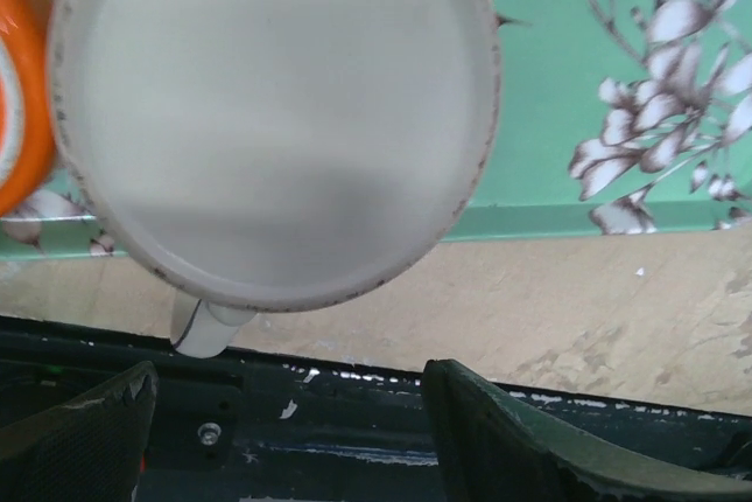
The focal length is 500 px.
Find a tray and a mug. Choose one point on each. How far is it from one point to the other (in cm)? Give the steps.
Tray: at (654, 143), depth ≈ 25.7 cm
Mug: at (276, 127), depth ≈ 11.1 cm
Offset across the image ≈ 18.5 cm
Depth offset = 25.7 − 11.1 = 14.6 cm
Straight-line distance = √(offset across the image² + depth offset²) = √(18.5² + 14.6²) = 23.6 cm
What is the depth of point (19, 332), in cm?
24.9
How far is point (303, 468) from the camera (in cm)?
33.0
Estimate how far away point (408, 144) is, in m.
0.12
